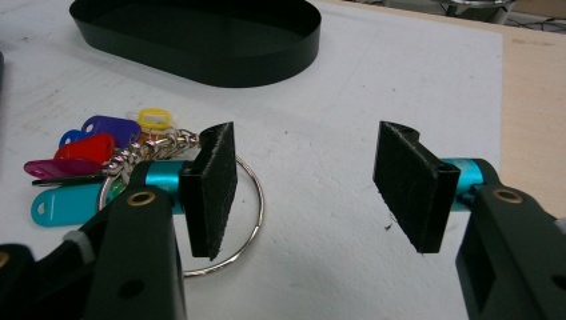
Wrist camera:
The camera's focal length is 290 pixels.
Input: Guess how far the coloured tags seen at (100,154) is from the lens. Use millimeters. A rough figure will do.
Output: Looks like 184 mm.
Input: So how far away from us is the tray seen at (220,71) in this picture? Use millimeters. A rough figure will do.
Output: 245 mm, roughly.
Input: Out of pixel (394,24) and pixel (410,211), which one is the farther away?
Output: The more distant is pixel (394,24).
